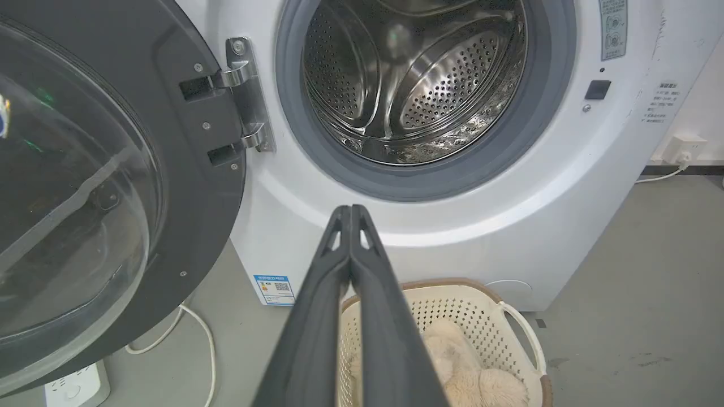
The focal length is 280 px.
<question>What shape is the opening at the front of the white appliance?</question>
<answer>The opening is round.</answer>
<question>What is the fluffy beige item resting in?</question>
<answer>It is resting in a cream-coloured basket with holes in its sides.</answer>
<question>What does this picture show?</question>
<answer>A dark gripper points toward a white front-loading washing machine with its door open, and a basket holding a fluffy beige item sits on the grey floor in front of it.</answer>
<question>Camera-to-label at (275,289) range?</question>
<answer>Depth: 0.57 m.</answer>
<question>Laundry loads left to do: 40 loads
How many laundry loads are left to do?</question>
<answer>40 loads</answer>
